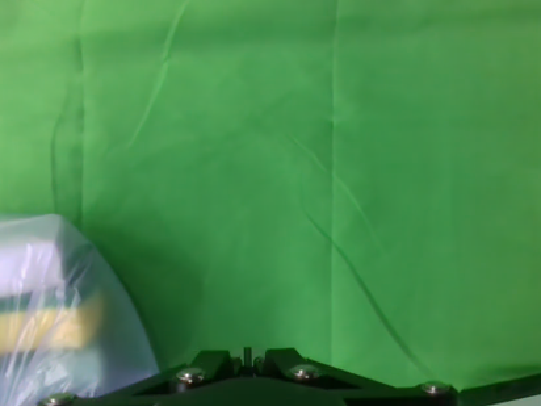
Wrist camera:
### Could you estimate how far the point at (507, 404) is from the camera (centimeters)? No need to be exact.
39 cm.

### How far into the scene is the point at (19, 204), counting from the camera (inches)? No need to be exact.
17 in.

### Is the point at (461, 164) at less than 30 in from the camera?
Yes.

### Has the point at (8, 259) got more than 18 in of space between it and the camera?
No.

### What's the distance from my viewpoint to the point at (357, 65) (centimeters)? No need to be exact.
43 cm.

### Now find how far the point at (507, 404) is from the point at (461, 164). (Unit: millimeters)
162 mm.

